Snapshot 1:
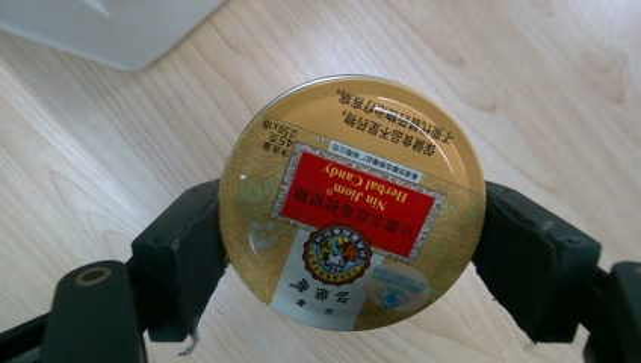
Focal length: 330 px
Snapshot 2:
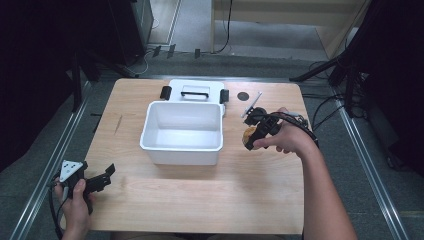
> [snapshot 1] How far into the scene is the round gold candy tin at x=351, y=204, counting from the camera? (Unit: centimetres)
Close to 8.1 cm.
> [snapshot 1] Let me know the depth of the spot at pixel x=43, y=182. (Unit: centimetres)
The depth is 18.8 cm.
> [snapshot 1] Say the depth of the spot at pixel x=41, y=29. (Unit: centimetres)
Roughly 11.4 cm from the viewpoint.
